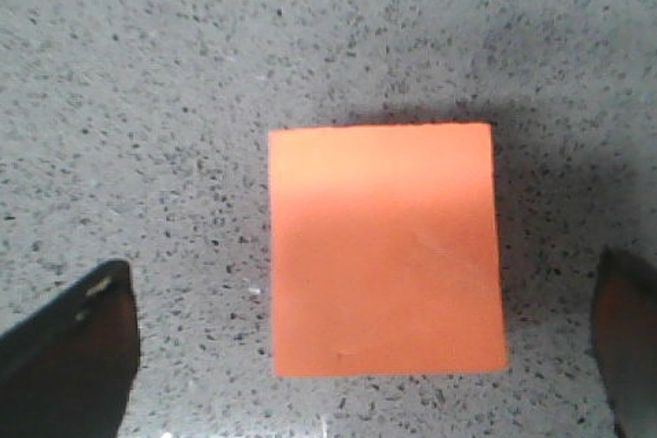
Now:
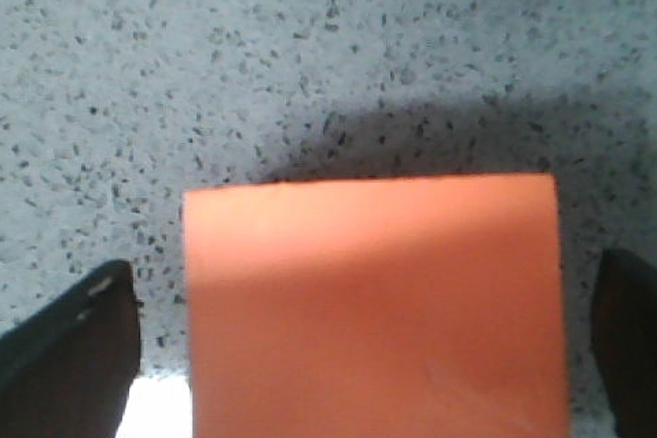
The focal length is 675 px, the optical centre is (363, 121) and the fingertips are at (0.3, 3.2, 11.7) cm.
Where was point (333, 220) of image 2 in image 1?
[358, 150]
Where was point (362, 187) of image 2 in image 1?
[375, 130]
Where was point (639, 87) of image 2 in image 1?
[565, 96]
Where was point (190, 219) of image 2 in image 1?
[272, 149]
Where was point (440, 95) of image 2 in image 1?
[426, 101]
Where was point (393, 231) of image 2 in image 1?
[394, 156]
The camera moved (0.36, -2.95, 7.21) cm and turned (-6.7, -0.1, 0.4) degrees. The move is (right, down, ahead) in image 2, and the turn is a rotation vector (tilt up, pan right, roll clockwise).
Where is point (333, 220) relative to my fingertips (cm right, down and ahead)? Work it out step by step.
In image 1: (358, 150)
Lens distortion: small
Corrected for the turn = (358, 150) rotated by (6.7, 0.1, -0.4) degrees = (359, 71)
Disparity in y = 71 - 220 = -149 px
Pixels from centre = 71 - 121 = -50 px
Depth = (focal length * move down - pixels from centre * move ahead) / disparity = (675 * (-2.95) - (-50) * 7.21) / (-149) = (-1991.25 - (-360.5)) / (-149) = -1630.75 / (-149) = 10.9 cm
Right of the camera = (x - centre x) * depth / focal length = (333 - 363) * 10.9 / 675 = -0.5 cm
Down from the camera = (y - centre y) * depth / focal length = (220 - 121) * 10.9 / 675 = 1.6 cm
Offset = (right, down, depth) - fingertips = (-0.5, 1.6, 10.9) - (0.3, 3.2, 11.7) = (-0.8, -1.6, -0.8) cm
If I closed now, would that point be between the fingertips? maybe
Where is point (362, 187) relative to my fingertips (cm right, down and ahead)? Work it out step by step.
In image 1: (375, 130)
Lens distortion: small
Corrected for the turn = (375, 130) rotated by (6.7, 0.1, -0.4) degrees = (376, 51)
Disparity in y = 51 - 187 = -136 px
Pixels from centre = 51 - 121 = -70 px
Depth = (focal length * move down - pixels from centre * move ahead) / disparity = (675 * (-2.95) - (-70) * 7.21) / (-136) = (-1991.25 - (-504.7)) / (-136) = -1486.55 / (-136) = 10.9 cm
Right of the camera = (x - centre x) * depth / focal length = (362 - 363) * 10.9 / 675 = 0.0 cm
Down from the camera = (y - centre y) * depth / focal length = (187 - 121) * 10.9 / 675 = 1.1 cm
Offset = (right, down, depth) - fingertips = (0.0, 1.1, 10.9) - (0.3, 3.2, 11.7) = (-0.3, -2.1, -0.8) cm
If I closed now, would that point be between the fingertips? no
